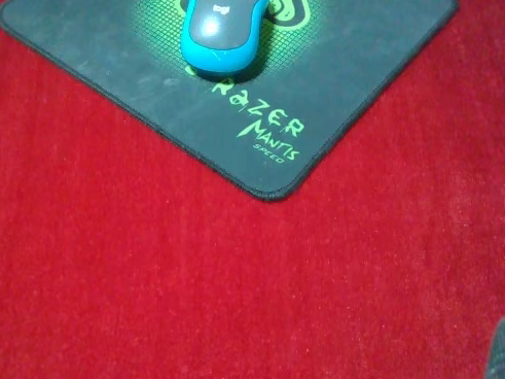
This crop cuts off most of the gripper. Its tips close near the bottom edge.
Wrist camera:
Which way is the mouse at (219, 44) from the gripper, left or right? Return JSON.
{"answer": "right"}
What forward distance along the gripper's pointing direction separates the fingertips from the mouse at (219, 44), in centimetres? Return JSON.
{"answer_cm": 33.5}
